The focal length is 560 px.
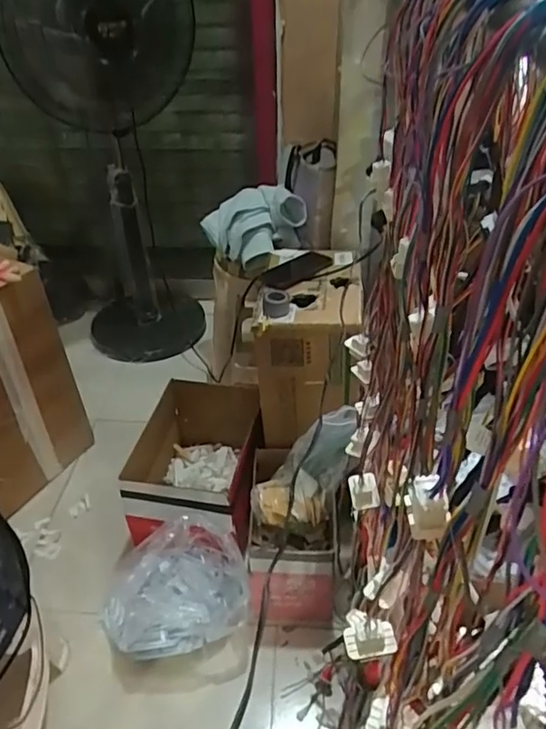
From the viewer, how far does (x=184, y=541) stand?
1.169 m

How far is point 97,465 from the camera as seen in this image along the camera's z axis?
64.56 inches

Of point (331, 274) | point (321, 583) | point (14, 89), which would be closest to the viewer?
point (321, 583)

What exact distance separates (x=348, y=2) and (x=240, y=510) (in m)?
1.128

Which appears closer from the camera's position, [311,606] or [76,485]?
[311,606]

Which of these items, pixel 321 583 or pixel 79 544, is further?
pixel 79 544

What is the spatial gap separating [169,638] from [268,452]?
1.417 feet

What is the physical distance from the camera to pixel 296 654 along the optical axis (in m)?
1.148

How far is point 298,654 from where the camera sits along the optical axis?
114.7 centimetres

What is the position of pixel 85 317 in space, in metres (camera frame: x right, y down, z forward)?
(-0.746, -0.189, 2.227)

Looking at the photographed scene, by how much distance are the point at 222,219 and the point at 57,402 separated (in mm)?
720

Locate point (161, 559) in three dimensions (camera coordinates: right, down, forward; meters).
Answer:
(-0.241, 0.420, 1.207)

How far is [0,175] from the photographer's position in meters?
2.325

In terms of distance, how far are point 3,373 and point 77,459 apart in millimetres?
406

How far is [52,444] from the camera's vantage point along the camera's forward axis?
1.559m

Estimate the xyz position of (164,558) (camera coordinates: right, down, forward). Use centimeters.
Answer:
(-23.0, 41.0, 118.3)

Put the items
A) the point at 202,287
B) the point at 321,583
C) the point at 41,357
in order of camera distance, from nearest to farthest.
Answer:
the point at 321,583 < the point at 41,357 < the point at 202,287

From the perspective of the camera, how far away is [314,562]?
108.9cm

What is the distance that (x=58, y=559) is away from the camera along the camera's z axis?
4.447 feet

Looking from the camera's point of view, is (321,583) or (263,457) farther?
(263,457)

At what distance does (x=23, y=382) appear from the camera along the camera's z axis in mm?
1403

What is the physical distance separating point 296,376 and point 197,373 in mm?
762

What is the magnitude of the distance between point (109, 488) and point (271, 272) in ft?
2.420
